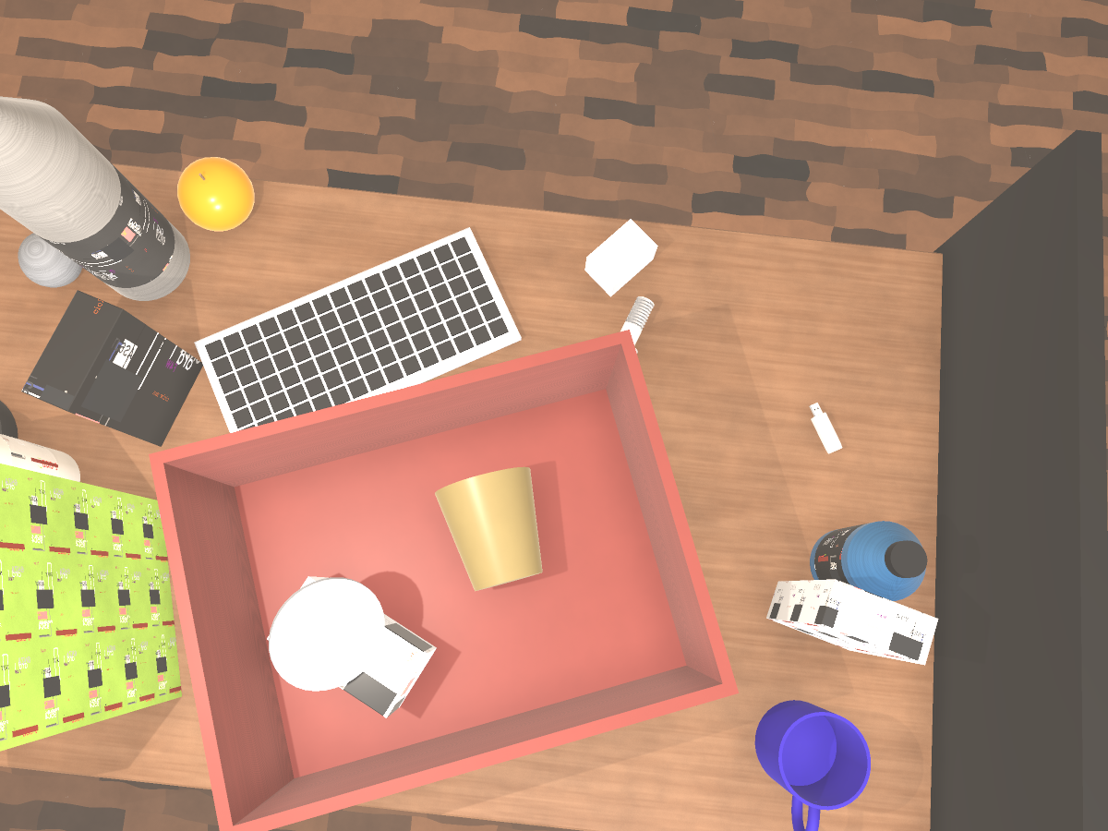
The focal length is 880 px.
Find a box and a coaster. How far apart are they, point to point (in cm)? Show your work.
Box: at (114, 370), depth ≈ 73.9 cm
Coaster: at (326, 633), depth ≈ 73.2 cm
Difference across the image ≈ 28.4 cm
Depth difference = 73.9 − 73.2 = 0.7 cm
Straight-line distance = √(difference across the image² + depth difference²) = √(28.4² + 0.7²) = 28.4 cm
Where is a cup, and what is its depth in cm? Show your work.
Location: (494, 525)
Edge pixels: (480, 474), (509, 580)
Apparent size = √((509 − 480)² + (580 − 474)²) = 110 px
Real size ≈ 9.7 cm
Depth = focal length × real size ÷ apparent size = 880 × 9.7 ÷ 110 = 77.6 cm
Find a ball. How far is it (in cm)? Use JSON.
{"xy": [46, 263], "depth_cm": 85.5}
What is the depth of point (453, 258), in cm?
90.2
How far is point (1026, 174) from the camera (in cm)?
77.2
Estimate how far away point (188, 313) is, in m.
0.901
